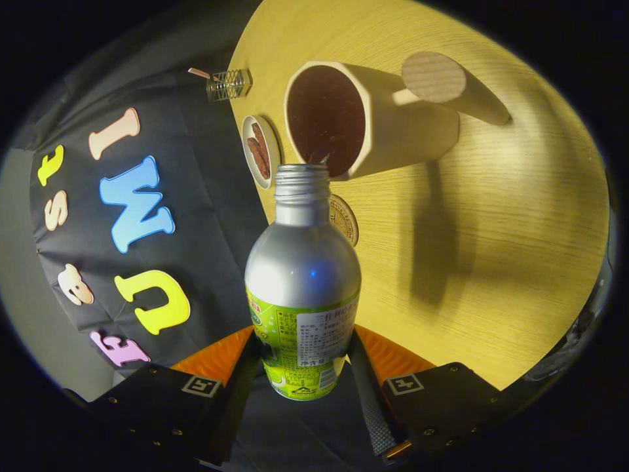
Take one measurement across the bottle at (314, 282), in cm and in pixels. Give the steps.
Actual size ≈ 5.5 cm
Endpoints: (245, 282), (360, 282)
Apparent size = 360 - 245 = 115 px
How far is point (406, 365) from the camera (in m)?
0.083
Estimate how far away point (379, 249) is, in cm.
26.1
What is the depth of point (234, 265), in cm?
75.9
